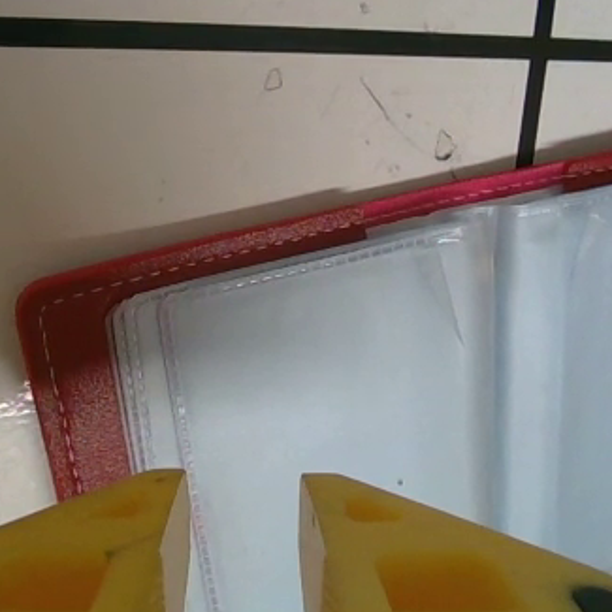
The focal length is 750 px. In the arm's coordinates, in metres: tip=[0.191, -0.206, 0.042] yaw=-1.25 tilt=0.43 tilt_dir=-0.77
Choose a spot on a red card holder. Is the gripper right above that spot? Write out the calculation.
Red card holder: pixel (63, 307)
Where the gripper would land: (165, 390)
Error right in the image ≈ -0.016 m
Error up in the image ≈ 0.017 m
Image right, in the arm's axes = (cos(yaw), sin(yaw)) = (cos(-1.25), sin(-1.25)) = (0.315, -0.949)
Image up, in the arm's axes = (-sin(yaw), cos(yaw)) = (0.949, 0.315)
Move = error right × image right + error up × image up = -0.016 × (0.315, -0.949) + 0.017 × (0.949, 0.315) = (0.011, 0.021) m
Target = tip + move = (0.191, -0.206) + (0.011, 0.021) = (0.202, -0.185) m
Distance to move = √(0.011² + 0.021²) = 0.024 m
Lined up (within 0.02 m)? 0.024 ≥ 0.02, so no
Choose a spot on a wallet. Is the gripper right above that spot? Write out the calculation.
Wallet: pixel (528, 353)
Where the gripper would land: (165, 390)
Error right in the image ≈ 0.069 m
Error up in the image ≈ -0.001 m
Image right, in the arm's axes = (cos(yaw), sin(yaw)) = (cos(-1.25), sin(-1.25)) = (0.315, -0.949)
Image up, in the arm's axes = (-sin(yaw), cos(yaw)) = (0.949, 0.315)
Move = error right × image right + error up × image up = 0.069 × (0.315, -0.949) + (-0.001) × (0.949, 0.315) = (0.021, -0.066) m
Target = tip + move = (0.191, -0.206) + (0.021, -0.066) = (0.212, -0.272) m
Distance to move = √(0.021² + (-0.066)²) = 0.069 m
Lined up (within 0.02 m)? 0.069 ≥ 0.02, so no
